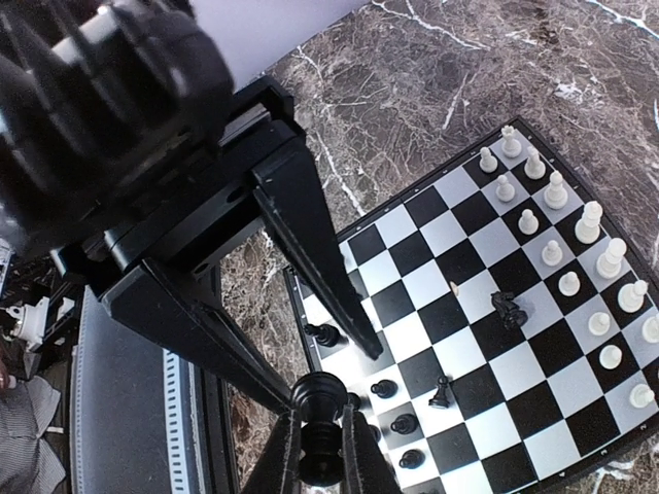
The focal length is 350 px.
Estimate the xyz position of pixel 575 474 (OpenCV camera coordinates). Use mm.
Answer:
(167, 149, 156)

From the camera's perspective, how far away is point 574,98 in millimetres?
263

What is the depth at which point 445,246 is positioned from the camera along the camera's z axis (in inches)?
10.86

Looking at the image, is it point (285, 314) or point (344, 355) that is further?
point (285, 314)

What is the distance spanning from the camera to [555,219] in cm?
22.9

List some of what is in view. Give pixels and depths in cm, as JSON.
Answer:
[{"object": "rounded knob", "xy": [317, 395], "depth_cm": 10.2}, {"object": "black knight", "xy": [505, 307], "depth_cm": 22.2}, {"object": "black pawn", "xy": [442, 391], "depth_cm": 22.8}]

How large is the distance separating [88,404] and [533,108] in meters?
0.852

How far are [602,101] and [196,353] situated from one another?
0.383 meters

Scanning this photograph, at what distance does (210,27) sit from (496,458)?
0.748m

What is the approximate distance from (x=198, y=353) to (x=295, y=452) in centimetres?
4.8

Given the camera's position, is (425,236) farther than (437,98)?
No

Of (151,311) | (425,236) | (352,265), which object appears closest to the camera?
(151,311)

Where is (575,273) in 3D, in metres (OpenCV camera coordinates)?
(0.182, 0.018, 0.207)

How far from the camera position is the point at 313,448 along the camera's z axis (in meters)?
0.073

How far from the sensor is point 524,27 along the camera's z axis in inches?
12.69

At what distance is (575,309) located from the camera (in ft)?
0.655

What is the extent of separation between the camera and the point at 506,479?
0.596 ft

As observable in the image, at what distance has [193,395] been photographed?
39.0 cm
